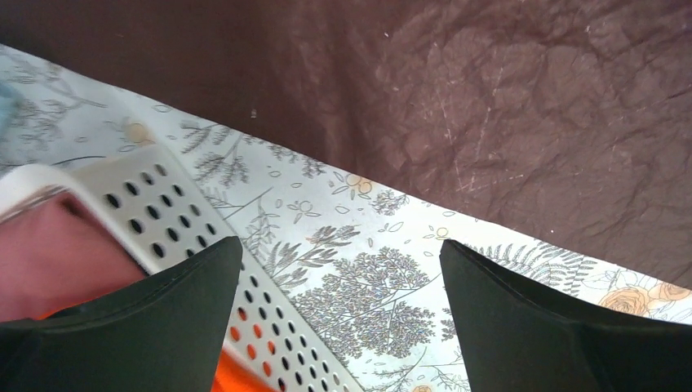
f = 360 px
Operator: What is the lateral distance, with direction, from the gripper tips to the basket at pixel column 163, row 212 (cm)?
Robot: left: 9.4cm
